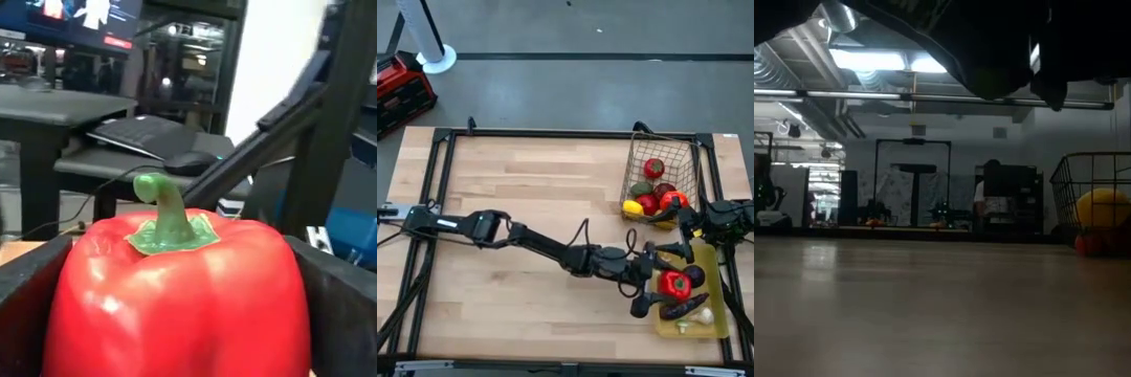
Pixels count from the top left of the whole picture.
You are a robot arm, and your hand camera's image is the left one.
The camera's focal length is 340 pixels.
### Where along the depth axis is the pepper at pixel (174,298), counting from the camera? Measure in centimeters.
7.1 centimeters

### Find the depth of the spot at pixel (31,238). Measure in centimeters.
53.6 centimeters

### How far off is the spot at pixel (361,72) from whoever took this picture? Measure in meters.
0.281 meters

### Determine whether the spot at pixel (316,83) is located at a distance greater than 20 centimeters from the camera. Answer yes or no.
Yes

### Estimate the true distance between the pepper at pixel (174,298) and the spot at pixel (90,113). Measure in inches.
25.5 inches

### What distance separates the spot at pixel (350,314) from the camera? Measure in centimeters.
7.7 centimeters

